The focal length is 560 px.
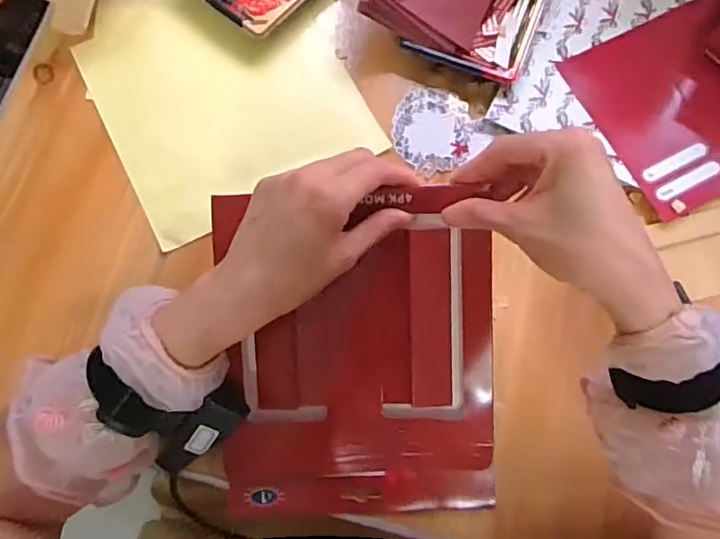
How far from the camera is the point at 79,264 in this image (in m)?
0.46

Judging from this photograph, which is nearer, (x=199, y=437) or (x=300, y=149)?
(x=199, y=437)

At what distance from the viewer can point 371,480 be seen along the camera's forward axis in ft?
1.38

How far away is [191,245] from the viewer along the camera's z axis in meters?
0.47

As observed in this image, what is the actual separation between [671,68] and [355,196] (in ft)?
1.25

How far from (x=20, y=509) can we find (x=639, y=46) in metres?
0.64

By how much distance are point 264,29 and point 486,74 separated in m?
0.20

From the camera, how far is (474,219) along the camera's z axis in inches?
14.17

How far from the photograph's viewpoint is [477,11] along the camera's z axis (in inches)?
20.33

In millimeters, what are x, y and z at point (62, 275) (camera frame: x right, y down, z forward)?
(-242, 5, 460)

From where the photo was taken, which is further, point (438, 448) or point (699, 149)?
point (699, 149)

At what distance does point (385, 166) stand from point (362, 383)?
0.16 meters

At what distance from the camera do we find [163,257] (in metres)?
0.47

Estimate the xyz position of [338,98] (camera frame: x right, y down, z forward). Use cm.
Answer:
(-2.0, -15.5, 51.0)

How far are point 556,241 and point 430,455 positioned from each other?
186mm

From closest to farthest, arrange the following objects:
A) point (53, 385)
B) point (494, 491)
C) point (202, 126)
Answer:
point (53, 385) → point (494, 491) → point (202, 126)

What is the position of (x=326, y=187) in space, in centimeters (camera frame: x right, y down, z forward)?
(-2.0, -4.9, 33.9)

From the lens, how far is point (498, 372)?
0.45 m

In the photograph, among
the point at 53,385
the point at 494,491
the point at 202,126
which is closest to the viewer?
the point at 53,385

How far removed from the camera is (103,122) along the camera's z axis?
1.646 feet

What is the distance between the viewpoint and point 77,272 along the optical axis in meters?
0.46

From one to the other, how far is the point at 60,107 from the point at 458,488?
18.36 inches

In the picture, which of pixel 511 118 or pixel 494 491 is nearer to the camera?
pixel 494 491
